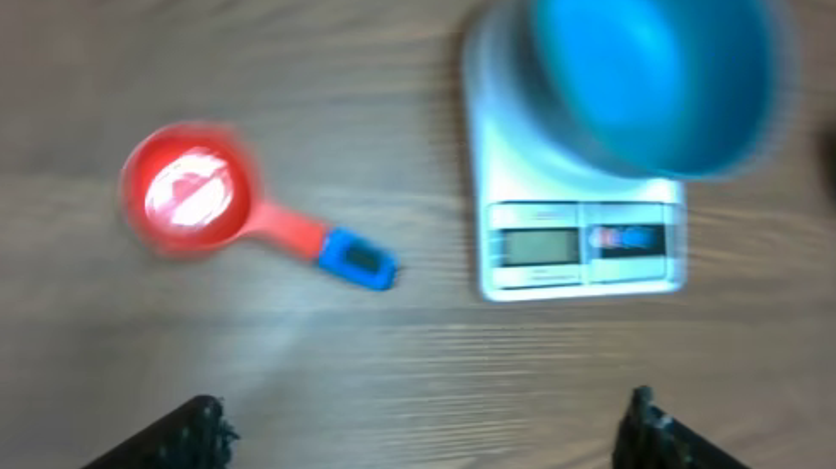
the scoop at column 198, row 207 fingertip range ... 9.1 inches
the display at column 536, row 248 fingertip range ... 10.6 inches
the scale at column 582, row 224 along-axis offset from the jaw tips ... 10.3 inches
left or right from the fingertips to the scale at column 582, row 224 ... Right
